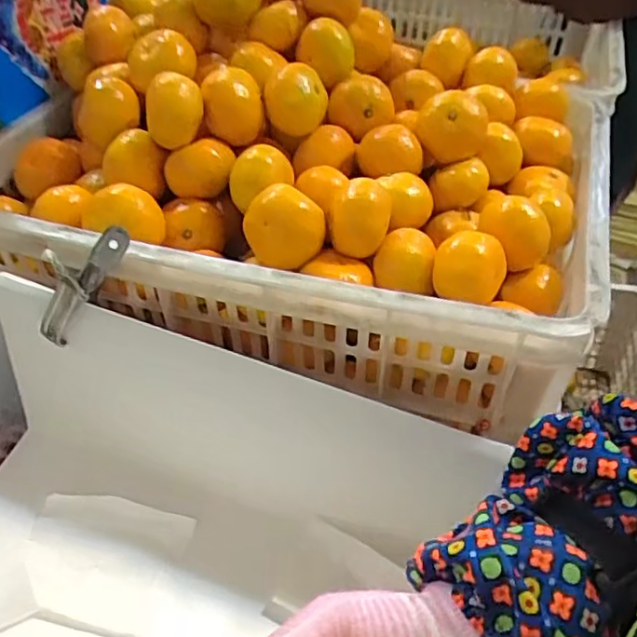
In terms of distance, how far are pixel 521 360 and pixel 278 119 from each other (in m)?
0.299

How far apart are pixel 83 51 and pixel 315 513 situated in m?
0.521

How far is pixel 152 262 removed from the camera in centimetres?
47.1

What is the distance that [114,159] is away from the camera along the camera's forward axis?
1.688ft

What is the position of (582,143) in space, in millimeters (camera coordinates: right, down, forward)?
(282, -186, 643)

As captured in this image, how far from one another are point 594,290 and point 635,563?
199 millimetres

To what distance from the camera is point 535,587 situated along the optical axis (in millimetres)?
279

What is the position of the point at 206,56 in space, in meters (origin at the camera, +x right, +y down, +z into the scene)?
(-0.113, -0.264, 0.608)

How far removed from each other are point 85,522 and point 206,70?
0.453 metres

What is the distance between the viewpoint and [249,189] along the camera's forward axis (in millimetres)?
509

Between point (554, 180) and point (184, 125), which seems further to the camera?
point (554, 180)

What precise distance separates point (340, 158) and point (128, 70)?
0.711 ft

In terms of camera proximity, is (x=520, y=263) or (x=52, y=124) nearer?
(x=520, y=263)

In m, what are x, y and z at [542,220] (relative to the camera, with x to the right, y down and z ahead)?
(0.183, -0.080, 0.493)

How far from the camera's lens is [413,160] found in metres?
0.576

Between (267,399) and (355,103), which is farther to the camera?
(355,103)

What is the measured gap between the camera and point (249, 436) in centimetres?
52.3

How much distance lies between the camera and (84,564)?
0.529 m

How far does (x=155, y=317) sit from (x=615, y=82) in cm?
58.8

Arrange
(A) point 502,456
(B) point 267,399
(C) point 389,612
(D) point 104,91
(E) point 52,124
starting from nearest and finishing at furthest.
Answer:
(C) point 389,612, (A) point 502,456, (B) point 267,399, (D) point 104,91, (E) point 52,124

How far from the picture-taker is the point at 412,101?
2.040 feet

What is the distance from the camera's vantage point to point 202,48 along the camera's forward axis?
61.7 cm

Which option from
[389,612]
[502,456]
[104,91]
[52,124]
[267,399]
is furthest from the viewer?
[52,124]
